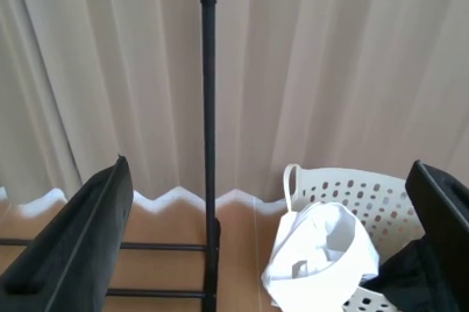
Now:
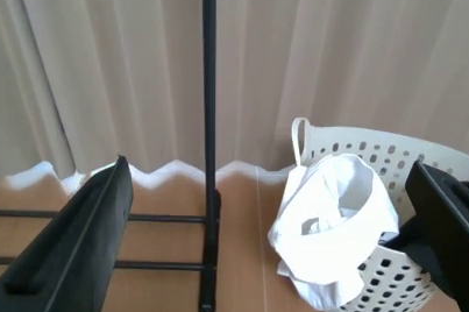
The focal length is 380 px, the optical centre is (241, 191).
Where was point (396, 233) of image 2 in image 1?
[375, 274]
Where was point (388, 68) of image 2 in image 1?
[374, 109]
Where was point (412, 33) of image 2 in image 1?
[396, 79]
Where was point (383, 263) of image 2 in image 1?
[364, 301]
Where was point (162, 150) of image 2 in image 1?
[165, 175]
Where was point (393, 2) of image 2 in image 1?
[378, 54]
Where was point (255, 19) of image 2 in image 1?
[251, 66]
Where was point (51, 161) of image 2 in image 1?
[62, 188]
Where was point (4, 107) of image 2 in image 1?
[18, 145]
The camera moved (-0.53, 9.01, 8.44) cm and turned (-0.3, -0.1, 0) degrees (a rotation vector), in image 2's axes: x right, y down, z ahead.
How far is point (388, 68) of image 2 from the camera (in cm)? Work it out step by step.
In image 1: (374, 109)
Lens distortion: small
With the camera's turn undone = (374, 109) rotated by (0.3, 0.1, 0) degrees = (375, 107)
Parallax in y = 107 − 68 = 39 px
Pixels from centre = 107 − 191 = -84 px
Depth = (focal length × move down − pixels from centre × move ahead) / parallax = (380 × 9.01 − (-84) × 8.44) / 39 = (3423.8 − (-708.96)) / 39 = 4132.76 / 39 = 106.0 cm
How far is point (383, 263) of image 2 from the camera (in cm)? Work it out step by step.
In image 1: (364, 301)
Lens distortion: small
With the camera's turn undone = (364, 301) rotated by (0.3, 0.1, 0) degrees = (365, 299)
Parallax in y = 299 − 263 = 36 px
Pixels from centre = 299 − 191 = 108 px
Depth = (focal length × move down − pixels from centre × move ahead) / parallax = (380 × 9.01 − 108 × 8.44) / 36 = (3423.8 − 911.52) / 36 = 2512.28 / 36 = 69.8 cm
